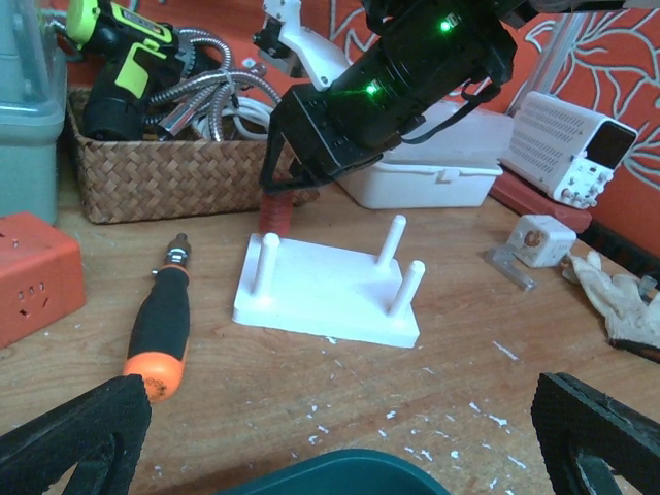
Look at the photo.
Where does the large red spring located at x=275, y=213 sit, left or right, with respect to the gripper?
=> Left
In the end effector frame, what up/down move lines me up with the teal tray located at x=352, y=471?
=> Down 3.9 in
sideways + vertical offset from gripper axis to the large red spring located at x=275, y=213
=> Left 2.4 in, down 2.2 in
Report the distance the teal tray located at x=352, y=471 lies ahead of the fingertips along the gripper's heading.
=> Around 2.0 in
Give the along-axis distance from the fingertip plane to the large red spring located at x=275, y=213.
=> Around 11.0 in
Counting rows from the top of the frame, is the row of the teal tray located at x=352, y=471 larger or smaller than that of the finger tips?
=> Larger
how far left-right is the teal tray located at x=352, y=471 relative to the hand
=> Right 0.2 in
